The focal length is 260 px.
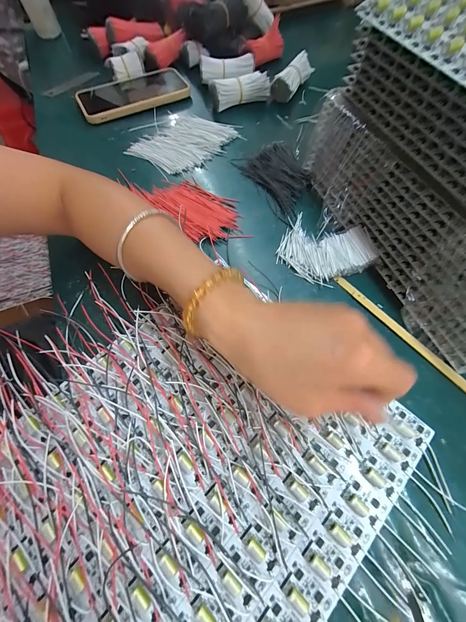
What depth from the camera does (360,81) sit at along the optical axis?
0.903 ft

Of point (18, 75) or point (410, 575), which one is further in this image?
point (18, 75)

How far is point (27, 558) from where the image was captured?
17.6 centimetres

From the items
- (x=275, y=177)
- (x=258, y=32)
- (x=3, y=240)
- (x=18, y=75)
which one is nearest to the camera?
(x=3, y=240)

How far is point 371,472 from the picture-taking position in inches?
7.60

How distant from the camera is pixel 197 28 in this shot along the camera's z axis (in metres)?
0.458

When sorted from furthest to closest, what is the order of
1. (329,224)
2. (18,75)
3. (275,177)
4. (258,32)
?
(18,75), (258,32), (275,177), (329,224)

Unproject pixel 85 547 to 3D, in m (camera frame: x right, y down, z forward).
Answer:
(-0.100, 0.159, 0.179)

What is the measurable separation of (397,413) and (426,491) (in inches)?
2.14

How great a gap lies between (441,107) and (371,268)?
14.0 cm

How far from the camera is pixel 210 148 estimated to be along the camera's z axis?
37.1cm

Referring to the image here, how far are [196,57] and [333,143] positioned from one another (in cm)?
34.4

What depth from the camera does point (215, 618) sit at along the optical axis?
16.2 centimetres

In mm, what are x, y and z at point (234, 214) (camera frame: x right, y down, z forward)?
(2, -115, 317)

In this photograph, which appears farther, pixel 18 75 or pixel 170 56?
pixel 18 75

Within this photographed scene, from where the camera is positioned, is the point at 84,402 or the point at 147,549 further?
the point at 84,402

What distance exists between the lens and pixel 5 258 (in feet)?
0.785

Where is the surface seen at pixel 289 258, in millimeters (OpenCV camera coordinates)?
(61, -57, 287)

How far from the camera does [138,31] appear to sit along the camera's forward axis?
486mm

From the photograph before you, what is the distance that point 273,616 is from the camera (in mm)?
164

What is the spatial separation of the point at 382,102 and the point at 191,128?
0.250 metres

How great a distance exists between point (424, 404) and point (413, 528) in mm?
89

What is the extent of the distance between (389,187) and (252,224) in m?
0.141
